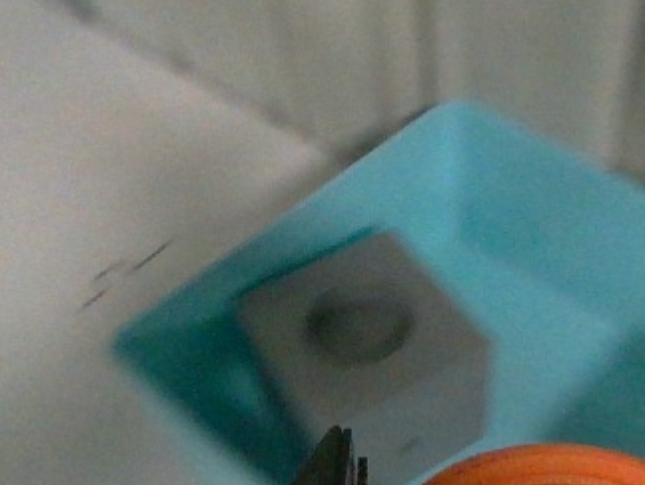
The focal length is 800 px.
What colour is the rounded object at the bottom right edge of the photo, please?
Bright orange
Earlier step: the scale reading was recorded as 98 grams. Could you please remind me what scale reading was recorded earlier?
The recorded scale reading was 98 grams.
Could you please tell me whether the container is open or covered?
The container is open at the top.
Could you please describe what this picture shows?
A blurry close-up shows a grey block-like object with a round, dark recess in its top sitting inside a turquoise container on a pale surface, with part of a rounded orange object at the bottom edge.
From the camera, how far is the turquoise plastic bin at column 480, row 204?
Somewhere near 0.462m.
